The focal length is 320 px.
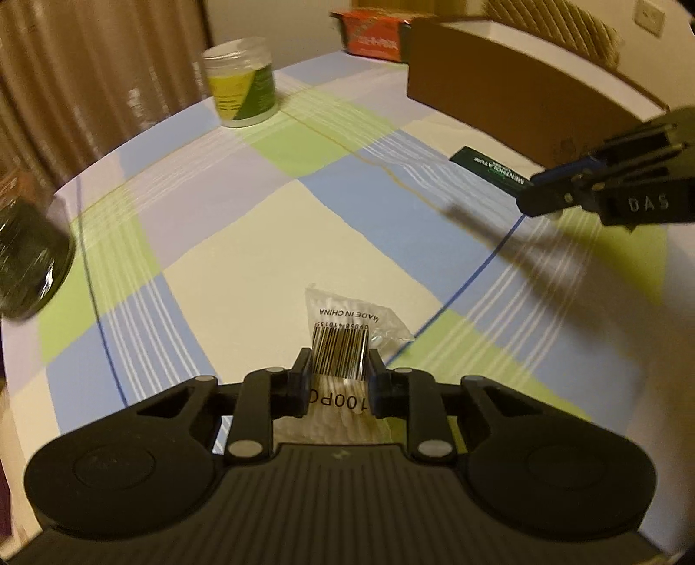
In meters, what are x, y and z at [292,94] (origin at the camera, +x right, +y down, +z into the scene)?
(-0.069, -0.258, 0.403)

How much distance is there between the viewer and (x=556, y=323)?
198 mm

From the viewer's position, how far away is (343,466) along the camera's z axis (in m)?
0.056

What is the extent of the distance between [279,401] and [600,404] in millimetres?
216

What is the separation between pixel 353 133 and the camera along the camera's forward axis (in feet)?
1.101

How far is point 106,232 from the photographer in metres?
0.266

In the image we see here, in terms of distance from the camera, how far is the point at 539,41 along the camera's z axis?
35.0 centimetres

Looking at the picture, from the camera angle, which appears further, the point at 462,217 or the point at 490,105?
the point at 490,105

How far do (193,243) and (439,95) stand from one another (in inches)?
13.17

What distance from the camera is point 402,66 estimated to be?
1.524ft

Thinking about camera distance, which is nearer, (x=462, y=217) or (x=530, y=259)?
(x=530, y=259)

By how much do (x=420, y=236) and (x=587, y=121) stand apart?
219mm

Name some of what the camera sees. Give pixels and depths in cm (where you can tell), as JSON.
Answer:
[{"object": "tube", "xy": [486, 167]}, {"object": "checked tablecloth", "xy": [243, 260], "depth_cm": 24.0}]

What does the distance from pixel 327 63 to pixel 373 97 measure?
0.576 ft

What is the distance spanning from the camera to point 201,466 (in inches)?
2.04

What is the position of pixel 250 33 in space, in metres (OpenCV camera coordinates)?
(-0.291, -0.786, 0.798)

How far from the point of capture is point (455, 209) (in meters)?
0.264

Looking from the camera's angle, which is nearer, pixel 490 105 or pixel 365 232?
pixel 365 232
